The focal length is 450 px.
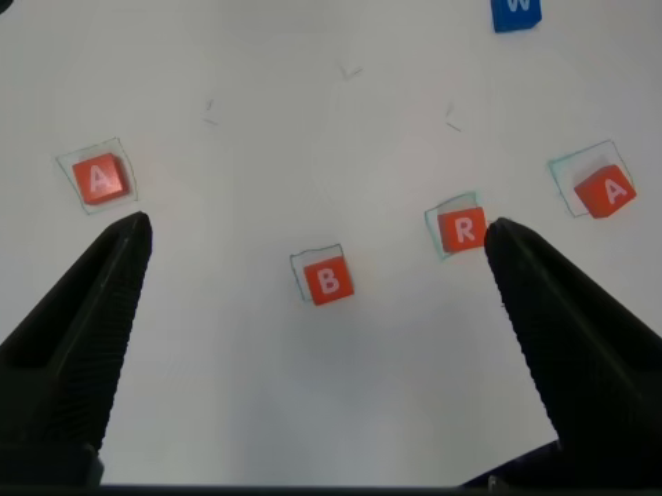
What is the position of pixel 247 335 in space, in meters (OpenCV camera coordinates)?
(-0.063, 0.066, 0.331)

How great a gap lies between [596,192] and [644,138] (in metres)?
0.070

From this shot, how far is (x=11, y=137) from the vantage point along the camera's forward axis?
305mm

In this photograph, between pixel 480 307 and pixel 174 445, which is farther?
pixel 480 307

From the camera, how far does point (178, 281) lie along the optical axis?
32.3 centimetres

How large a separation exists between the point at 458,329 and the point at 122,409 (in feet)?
0.861

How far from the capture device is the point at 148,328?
32.0cm

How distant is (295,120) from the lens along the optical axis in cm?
33.7

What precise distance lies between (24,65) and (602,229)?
0.463 meters

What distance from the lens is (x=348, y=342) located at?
1.124ft

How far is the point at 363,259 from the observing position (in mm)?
345

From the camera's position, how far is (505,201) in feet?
1.189

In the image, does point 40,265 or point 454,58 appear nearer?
point 40,265

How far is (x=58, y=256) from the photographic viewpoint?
31.0 cm

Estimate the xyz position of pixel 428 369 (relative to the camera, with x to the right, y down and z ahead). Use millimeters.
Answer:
(73, 94, 352)

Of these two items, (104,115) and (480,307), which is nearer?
(104,115)

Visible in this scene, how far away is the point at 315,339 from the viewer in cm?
33.9

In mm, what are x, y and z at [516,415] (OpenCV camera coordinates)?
(142, 130, 363)

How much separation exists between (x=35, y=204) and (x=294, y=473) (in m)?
0.281

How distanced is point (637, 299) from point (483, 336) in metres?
0.129

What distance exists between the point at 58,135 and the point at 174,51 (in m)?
0.108
